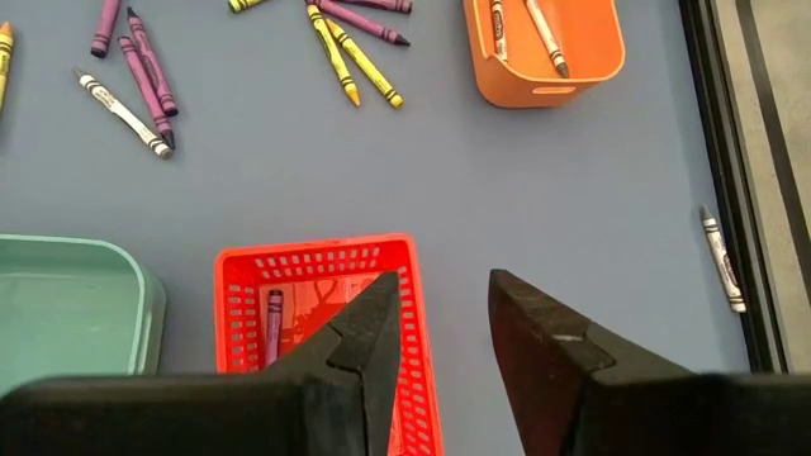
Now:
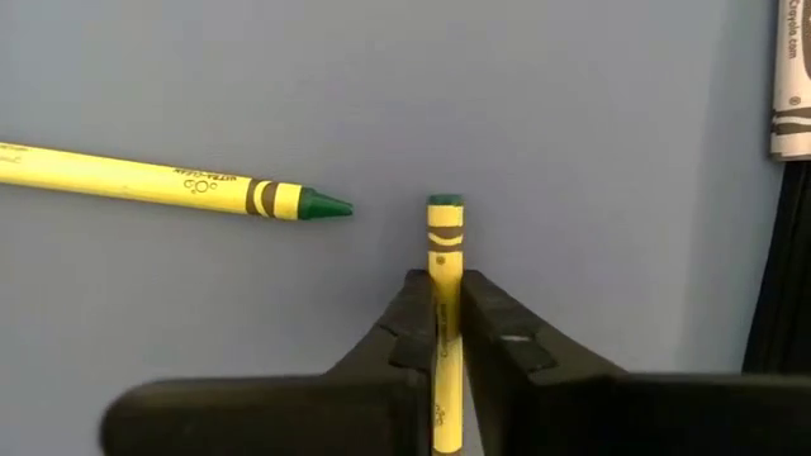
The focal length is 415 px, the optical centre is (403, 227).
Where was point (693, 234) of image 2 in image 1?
[723, 347]
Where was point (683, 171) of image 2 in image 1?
[712, 326]
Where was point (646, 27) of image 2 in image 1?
[686, 283]
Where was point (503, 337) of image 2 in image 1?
on the gripper
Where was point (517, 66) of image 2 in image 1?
[655, 300]
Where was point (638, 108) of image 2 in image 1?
[691, 308]
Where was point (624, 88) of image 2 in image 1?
[685, 302]
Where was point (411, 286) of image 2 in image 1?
on the gripper
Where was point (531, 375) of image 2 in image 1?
on the gripper
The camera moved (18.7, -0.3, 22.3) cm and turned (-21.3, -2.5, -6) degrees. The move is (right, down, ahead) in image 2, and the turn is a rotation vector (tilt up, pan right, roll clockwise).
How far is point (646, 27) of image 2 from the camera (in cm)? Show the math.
Match in image 1: (686, 283)
Lens distortion: small
With the camera's turn undone = (686, 283) rotated by (21.3, 2.5, 6) degrees = (716, 158)
Shift in y = 158 − 27 = 131 px
Pixels from centre = 158 − 227 = -69 px
Depth = (focal length × move down − pixels from centre × move ahead) / shift = (415 × (-0.3) − (-69) × 22.3) / 131 = (-124.5 − (-1538.7)) / 131 = 1414.2 / 131 = 10.8 cm
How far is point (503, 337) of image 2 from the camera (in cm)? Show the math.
Match in image 1: it moves with the camera, so can't triangulate
Depth ≈ 7.0 cm
